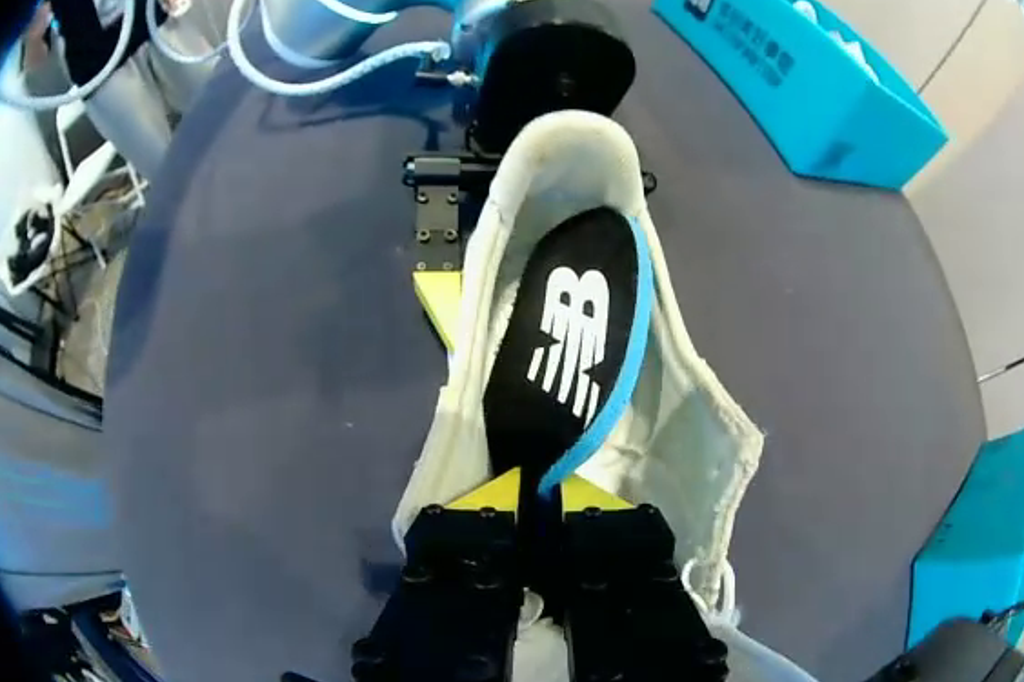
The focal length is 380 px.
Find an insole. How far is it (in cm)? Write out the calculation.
Position in the image: (566, 368)
Edge pixels: (531, 478), (615, 211)
Size in the image = √((615 − 531)² + (478 − 211)²) = 280 px
Actual size ≈ 8.9 cm
Depth = focal length × actual size / size in the image = 380 × 8.9 / 280 = 12.1 cm
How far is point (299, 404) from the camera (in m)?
0.17
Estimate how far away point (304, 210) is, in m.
0.22
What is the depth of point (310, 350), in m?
0.19
